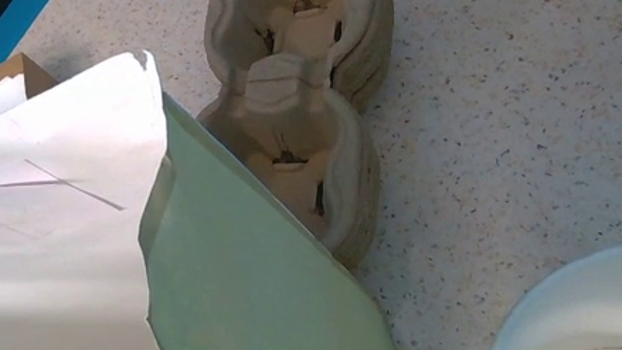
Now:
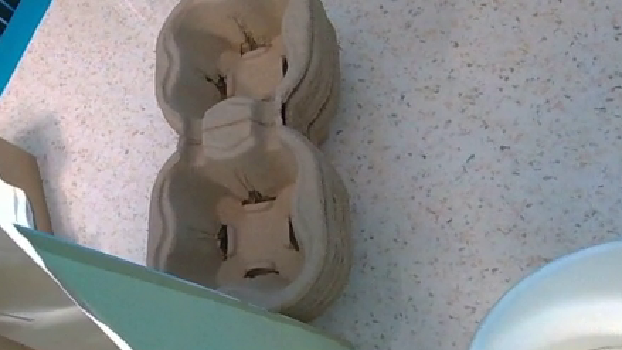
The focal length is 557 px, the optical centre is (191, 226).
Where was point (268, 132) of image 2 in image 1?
[313, 94]
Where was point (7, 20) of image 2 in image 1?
out of view
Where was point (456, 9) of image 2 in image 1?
[518, 0]
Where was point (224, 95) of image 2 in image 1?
[271, 51]
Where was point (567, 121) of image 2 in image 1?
[609, 130]
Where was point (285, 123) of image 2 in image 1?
[332, 87]
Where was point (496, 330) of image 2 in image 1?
[535, 308]
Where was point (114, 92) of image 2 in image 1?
[152, 33]
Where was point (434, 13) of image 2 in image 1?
[494, 1]
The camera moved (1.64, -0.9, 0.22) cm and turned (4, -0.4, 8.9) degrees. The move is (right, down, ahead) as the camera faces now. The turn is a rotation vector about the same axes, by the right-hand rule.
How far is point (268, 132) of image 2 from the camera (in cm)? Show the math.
Same point in image 1: (313, 94)
Lens distortion: small
Without the rotation = (313, 94) rotated by (-4, 0.4, -8.9) degrees = (297, 117)
Disparity in x = 297 - 268 = 29 px
Pixels from centre = 297 - 191 = 106 px
Depth = (focal length * move right - pixels from centre * move ahead) / disparity = (557 * 1.64 - 106 * 0.22) / 29 = (913.48 - 23.32) / 29 = 890.16 / 29 = 30.7 cm
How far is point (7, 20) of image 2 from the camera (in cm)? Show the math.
Same point in image 1: out of view, so can't triangulate
Estimated depth ~ 67.4 cm
